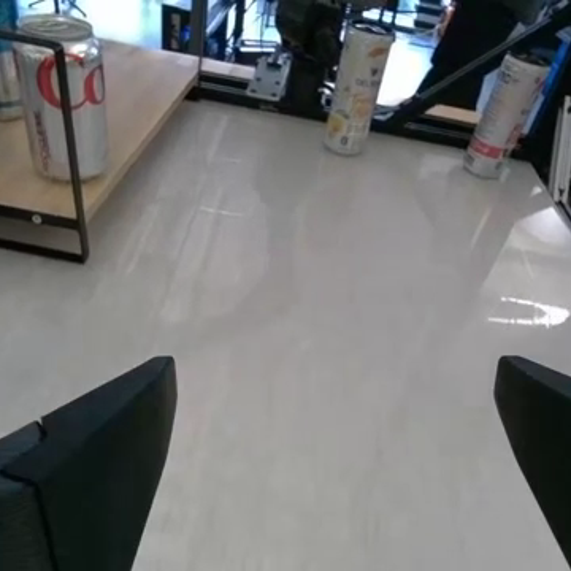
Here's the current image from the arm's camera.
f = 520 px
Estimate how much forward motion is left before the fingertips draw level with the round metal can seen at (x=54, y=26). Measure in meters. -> 0.341 m
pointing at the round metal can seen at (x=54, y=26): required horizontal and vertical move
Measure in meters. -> 0.193 m to the left, then 0.113 m up
